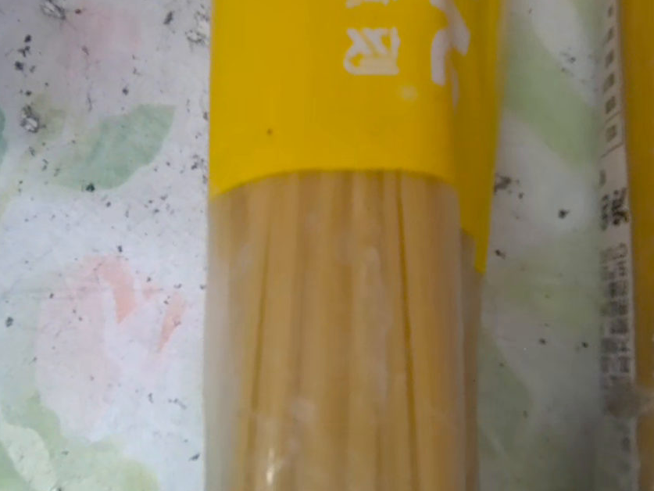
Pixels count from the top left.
Estimate how far from the lens the spot at pixel (198,480) is. Round it.
0.13 m
Given the spot at pixel (54,81) and the spot at pixel (612,92), return the one closer to the camera.
the spot at pixel (612,92)
The spot at pixel (591,482) closer than 0.26 m to the lens? True or false?
true
For the log: distance between the spot at pixel (54,81) and the spot at pixel (591,482)? Round it.
0.18 m
